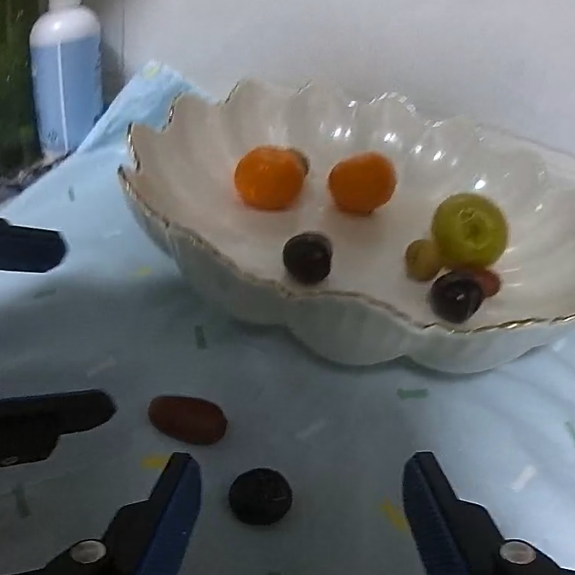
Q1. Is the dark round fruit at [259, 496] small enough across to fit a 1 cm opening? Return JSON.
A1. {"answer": false}

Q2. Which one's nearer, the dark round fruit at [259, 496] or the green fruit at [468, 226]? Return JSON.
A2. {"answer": "dark round fruit"}

